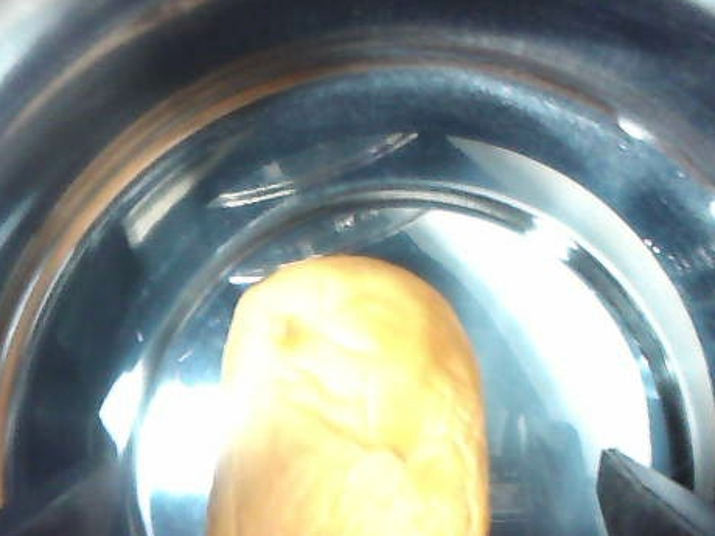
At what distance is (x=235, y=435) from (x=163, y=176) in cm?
6.7

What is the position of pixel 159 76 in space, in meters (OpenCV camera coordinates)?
(-0.037, -0.036, 0.135)

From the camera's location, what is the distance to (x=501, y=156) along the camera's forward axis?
16.3 cm

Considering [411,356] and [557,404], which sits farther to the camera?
[557,404]

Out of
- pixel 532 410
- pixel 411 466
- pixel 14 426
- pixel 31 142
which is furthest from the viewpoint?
pixel 532 410

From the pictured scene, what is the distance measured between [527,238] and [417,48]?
0.06 meters

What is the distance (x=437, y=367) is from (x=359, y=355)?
0.01 meters

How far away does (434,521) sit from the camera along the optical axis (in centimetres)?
10.6

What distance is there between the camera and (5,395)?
5.91 inches

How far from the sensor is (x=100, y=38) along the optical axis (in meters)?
0.12

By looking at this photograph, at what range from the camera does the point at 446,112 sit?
0.16 meters

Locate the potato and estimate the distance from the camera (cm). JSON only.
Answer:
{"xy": [352, 511], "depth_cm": 10.5}

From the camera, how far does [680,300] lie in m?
0.16

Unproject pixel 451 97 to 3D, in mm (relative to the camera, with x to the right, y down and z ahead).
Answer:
(20, -37, 154)

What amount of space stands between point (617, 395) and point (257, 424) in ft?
0.33

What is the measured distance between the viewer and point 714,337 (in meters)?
0.16

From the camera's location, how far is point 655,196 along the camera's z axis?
0.15 meters

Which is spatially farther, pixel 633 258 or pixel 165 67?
pixel 633 258
